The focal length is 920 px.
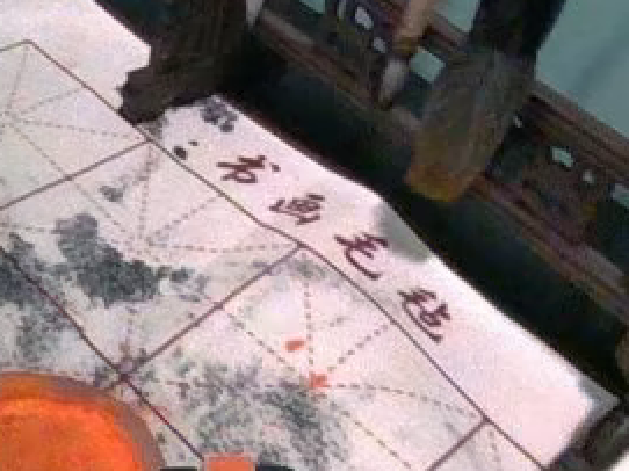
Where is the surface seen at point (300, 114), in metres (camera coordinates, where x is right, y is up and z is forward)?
(-0.008, 0.061, 0.462)

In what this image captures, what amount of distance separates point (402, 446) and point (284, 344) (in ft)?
0.189

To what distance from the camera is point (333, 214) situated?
0.406 m

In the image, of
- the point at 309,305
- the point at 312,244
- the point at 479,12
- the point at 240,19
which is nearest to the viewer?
the point at 479,12

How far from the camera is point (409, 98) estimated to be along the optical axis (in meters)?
0.394

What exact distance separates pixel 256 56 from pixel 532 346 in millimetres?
195

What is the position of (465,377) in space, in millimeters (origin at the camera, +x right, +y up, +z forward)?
(57, -54, 364)

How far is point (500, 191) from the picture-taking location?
0.358m

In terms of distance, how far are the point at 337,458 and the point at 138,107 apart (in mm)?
195

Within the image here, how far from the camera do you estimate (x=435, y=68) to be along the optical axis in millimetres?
444

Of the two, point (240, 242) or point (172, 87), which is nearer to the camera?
point (240, 242)

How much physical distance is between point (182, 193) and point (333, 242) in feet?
0.232

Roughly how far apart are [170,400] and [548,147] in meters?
0.164

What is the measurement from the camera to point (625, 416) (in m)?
0.312

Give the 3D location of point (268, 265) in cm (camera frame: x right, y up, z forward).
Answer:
(-2.0, -1.2, 37.8)

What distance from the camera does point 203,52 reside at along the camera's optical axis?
437 millimetres

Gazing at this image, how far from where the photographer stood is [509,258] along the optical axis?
417 millimetres

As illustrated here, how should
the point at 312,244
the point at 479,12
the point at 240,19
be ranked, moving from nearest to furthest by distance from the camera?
1. the point at 479,12
2. the point at 312,244
3. the point at 240,19

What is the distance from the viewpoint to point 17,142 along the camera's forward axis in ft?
1.332

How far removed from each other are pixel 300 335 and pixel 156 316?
0.184 feet

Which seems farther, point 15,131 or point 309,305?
point 15,131

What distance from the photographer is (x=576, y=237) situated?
1.121 feet

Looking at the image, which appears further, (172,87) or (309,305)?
(172,87)
